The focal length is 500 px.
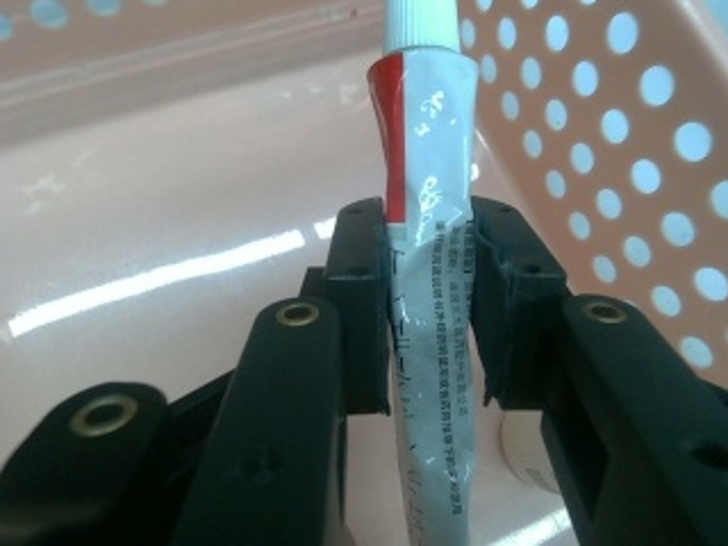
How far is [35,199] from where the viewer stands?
0.513ft

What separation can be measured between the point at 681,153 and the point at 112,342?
0.16 metres

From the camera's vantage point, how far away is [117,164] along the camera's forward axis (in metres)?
0.16

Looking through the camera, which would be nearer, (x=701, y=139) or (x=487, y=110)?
(x=701, y=139)

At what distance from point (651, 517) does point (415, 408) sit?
0.171 feet

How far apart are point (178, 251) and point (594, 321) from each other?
0.407 ft

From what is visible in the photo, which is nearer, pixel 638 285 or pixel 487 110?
pixel 638 285

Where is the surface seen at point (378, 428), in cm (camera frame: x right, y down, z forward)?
(0.5, 4.6, 14.4)

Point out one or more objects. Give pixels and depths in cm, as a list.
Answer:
- white-and-red squeeze tube (424, 214): 9.2 cm

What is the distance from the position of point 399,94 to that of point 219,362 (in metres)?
0.10

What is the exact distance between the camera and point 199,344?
0.486 feet

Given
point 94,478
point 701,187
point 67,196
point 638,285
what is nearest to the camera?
point 94,478

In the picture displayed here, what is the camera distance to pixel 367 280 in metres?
0.08

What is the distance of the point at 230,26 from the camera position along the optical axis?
173mm

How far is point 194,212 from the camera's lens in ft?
0.52

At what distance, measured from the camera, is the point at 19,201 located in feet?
0.51

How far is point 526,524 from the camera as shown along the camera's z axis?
14.1cm

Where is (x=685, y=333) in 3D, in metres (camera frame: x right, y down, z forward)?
(0.084, 0.016, 0.123)
